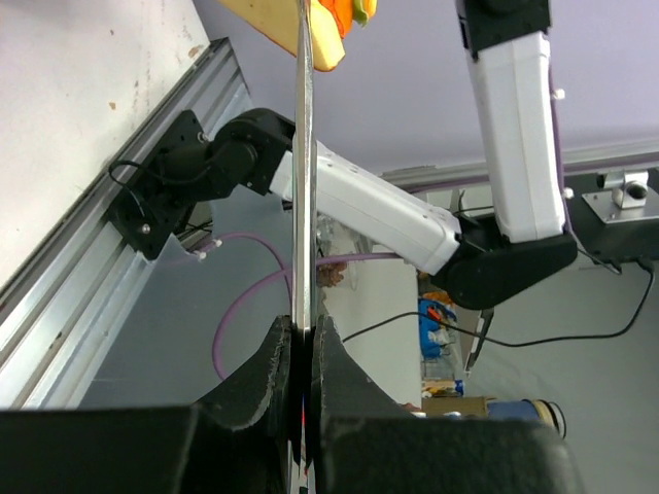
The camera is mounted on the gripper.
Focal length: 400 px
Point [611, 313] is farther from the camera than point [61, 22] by 99.4 inches.
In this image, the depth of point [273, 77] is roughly 26.5 inches.
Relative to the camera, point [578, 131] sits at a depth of 26.2 inches.
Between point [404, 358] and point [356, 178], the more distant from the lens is point [404, 358].
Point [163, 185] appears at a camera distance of 16.4 inches.
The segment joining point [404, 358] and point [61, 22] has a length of 103.0 inches.
